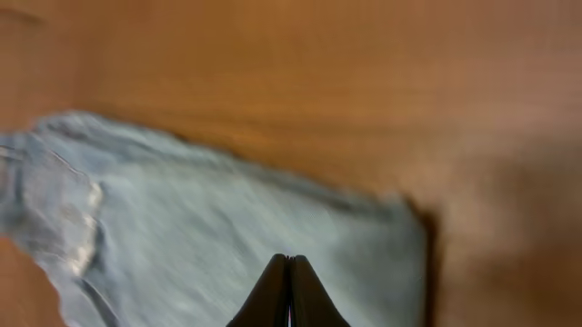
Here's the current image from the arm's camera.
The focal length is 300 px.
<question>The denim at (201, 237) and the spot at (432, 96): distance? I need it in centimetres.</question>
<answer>17.9 centimetres</answer>
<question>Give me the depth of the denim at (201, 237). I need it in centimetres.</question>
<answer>22.0 centimetres</answer>
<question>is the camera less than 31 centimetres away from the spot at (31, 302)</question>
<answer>no</answer>
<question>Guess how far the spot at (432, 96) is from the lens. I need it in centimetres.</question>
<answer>14.3 centimetres</answer>
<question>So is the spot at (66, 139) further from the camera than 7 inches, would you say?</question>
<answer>yes</answer>
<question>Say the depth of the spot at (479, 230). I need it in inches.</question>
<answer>4.9 inches</answer>
